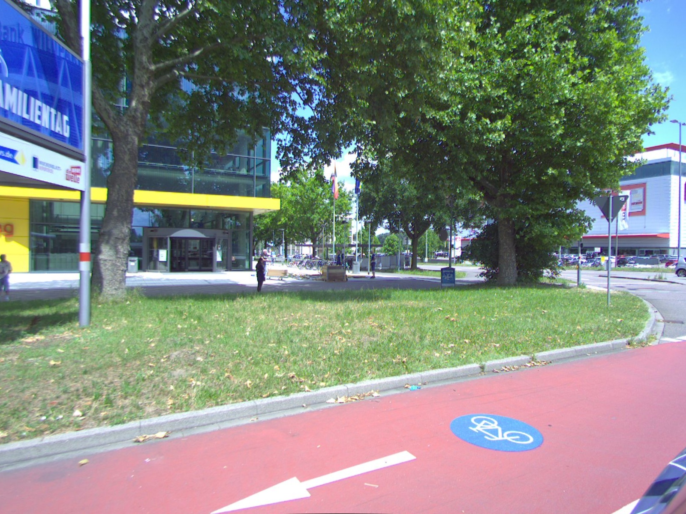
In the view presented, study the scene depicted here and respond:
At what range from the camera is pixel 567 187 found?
17430 mm

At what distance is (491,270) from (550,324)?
11169 millimetres

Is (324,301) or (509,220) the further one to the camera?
(509,220)

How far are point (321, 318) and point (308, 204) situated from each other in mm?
53452

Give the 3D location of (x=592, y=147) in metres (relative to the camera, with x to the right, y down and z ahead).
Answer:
(8.70, -3.67, 14.88)

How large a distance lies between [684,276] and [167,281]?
100 ft

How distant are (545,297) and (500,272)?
6095mm

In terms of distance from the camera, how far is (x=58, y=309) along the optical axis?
29.4ft

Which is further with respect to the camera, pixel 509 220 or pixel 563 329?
pixel 509 220

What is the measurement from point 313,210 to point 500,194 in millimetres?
42589

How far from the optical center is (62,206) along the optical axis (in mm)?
26402

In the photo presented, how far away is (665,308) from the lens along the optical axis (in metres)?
12.2

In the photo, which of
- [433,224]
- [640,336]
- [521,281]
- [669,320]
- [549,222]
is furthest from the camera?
[433,224]

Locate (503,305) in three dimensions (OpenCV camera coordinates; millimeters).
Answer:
(3609, 1055, 9618)

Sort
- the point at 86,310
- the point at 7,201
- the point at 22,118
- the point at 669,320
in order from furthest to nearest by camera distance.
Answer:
the point at 7,201 > the point at 669,320 > the point at 86,310 > the point at 22,118

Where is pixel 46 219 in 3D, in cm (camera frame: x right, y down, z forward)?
(-1821, -219, 2606)

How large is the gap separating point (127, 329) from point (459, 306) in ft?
21.6

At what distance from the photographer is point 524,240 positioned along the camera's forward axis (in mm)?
17310

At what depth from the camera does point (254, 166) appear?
31159 millimetres

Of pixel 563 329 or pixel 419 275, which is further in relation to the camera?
pixel 419 275

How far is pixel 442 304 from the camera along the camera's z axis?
32.3ft

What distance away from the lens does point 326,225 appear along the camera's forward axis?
198 feet

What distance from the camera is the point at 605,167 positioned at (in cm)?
1535
